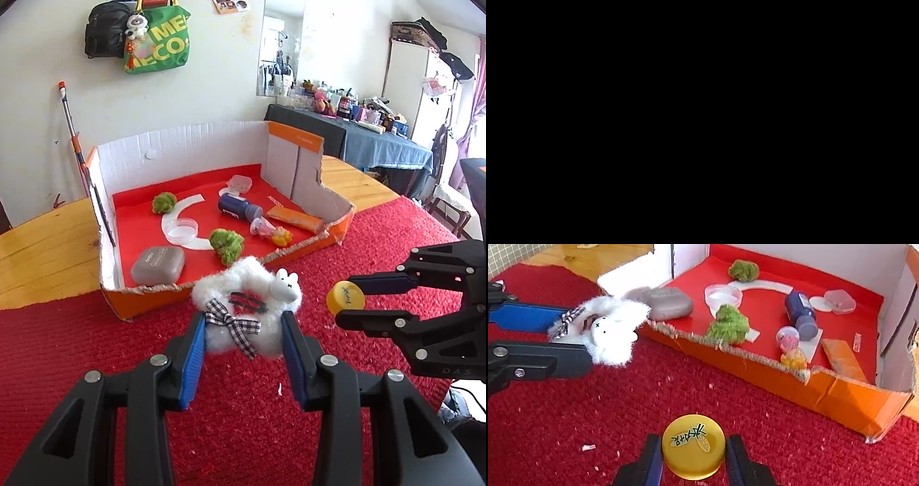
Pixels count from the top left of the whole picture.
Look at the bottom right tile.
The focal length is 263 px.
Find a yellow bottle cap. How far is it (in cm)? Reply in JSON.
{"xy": [693, 451], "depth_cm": 11.3}
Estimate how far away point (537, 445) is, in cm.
16.7
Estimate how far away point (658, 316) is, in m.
0.251
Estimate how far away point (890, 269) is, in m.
0.241
